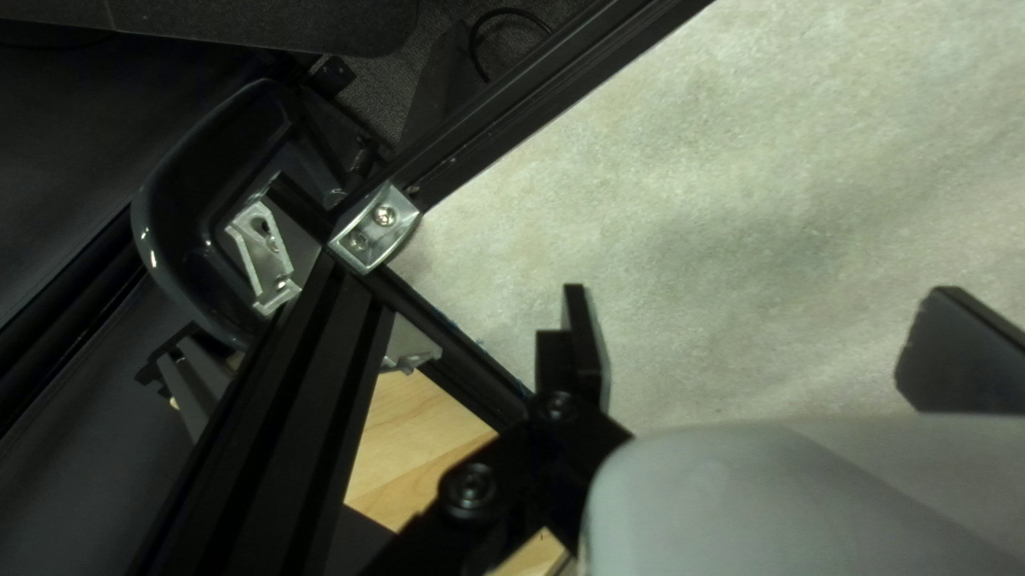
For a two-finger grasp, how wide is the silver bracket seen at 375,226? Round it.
2 centimetres
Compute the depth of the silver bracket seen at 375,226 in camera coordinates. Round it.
23 centimetres
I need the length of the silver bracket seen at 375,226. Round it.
3 centimetres
